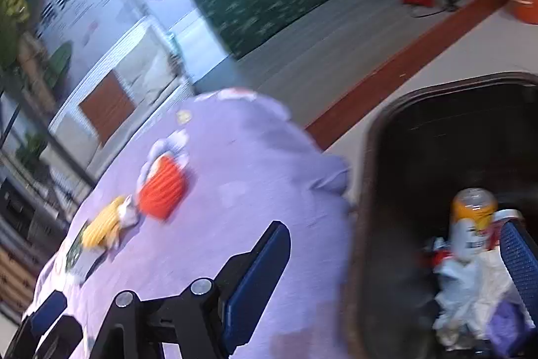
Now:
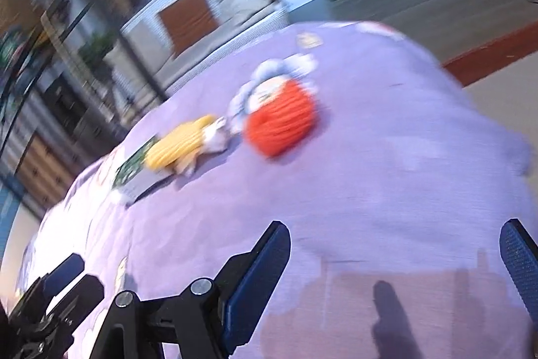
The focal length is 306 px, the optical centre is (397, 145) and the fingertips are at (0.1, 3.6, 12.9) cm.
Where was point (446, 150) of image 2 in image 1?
[251, 186]
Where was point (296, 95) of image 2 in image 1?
[167, 167]
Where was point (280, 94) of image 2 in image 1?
[157, 169]
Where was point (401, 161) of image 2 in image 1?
[224, 202]
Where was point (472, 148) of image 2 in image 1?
[271, 180]
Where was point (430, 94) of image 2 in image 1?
[250, 144]
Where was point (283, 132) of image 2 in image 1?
[161, 198]
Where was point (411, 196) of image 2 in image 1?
[228, 226]
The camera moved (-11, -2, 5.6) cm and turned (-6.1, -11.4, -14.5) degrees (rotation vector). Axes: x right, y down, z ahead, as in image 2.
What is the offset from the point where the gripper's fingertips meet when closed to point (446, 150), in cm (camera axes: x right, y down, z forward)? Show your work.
In image 1: (251, 186)
Lens distortion: too large to triangulate
Depth by eye ≈ 20.5 cm
Right of the camera = (x - centre x) * depth / focal length = (446 - 397) * 20.5 / 306 = 3.3 cm
Down from the camera = (y - centre y) * depth / focal length = (150 - 145) * 20.5 / 306 = 0.3 cm
From the fingertips = (right, down, depth) - fingertips = (3.3, 0.3, 20.5) - (0.1, 3.6, 12.9) = (3.2, -3.3, 7.6) cm
Would the fingertips close on that exact spot? no
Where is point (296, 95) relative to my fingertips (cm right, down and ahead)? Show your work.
In image 1: (167, 167)
Lens distortion: too large to triangulate
Depth by eye ≈ 27.1 cm
Right of the camera ≈ -9.4 cm
Down from the camera ≈ -4.6 cm
From the fingertips = (right, down, depth) - fingertips = (-9.4, -4.6, 27.1) - (0.1, 3.6, 12.9) = (-9.5, -8.2, 14.2) cm
Would the fingertips close on that exact spot? no
